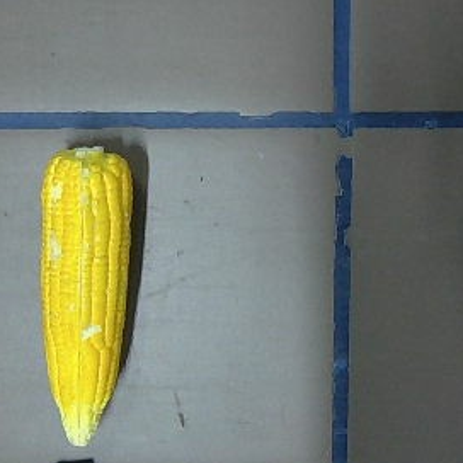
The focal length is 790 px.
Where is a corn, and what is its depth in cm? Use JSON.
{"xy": [89, 181], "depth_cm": 43.7}
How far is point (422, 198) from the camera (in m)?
0.48
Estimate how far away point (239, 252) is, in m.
0.49
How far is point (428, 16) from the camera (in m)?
0.46
